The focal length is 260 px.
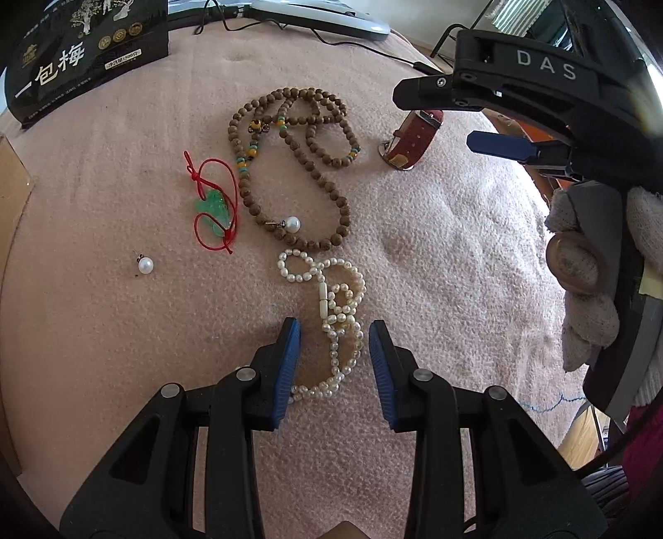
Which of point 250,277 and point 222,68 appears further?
point 222,68

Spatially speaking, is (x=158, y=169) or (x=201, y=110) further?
(x=201, y=110)

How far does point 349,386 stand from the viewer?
0.384 feet

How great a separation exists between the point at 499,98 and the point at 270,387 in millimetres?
137

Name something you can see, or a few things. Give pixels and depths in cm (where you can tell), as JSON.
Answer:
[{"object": "red cord", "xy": [227, 236]}, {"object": "long brown wooden bead necklace", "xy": [298, 166]}, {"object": "red-strapped watch", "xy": [410, 143], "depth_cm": 14.7}, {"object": "pink blanket", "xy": [435, 232], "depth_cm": 17.0}, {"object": "white pearl necklace", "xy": [338, 307]}]

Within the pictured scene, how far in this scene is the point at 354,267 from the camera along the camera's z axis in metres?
0.139

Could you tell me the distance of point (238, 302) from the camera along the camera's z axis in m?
0.116

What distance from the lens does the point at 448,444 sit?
0.145 ft

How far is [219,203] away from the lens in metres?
0.130

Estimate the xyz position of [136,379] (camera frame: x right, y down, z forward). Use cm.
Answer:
(-9.5, 5.7, 8.6)

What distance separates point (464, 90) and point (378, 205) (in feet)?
0.307

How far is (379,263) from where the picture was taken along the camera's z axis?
147mm

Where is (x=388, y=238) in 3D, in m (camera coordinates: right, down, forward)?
(0.034, -0.014, 0.155)

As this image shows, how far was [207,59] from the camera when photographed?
0.185 meters

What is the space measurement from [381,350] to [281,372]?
0.038m

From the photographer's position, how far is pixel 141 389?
8.5 centimetres

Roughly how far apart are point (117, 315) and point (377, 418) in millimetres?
145

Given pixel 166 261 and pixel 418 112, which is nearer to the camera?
pixel 166 261
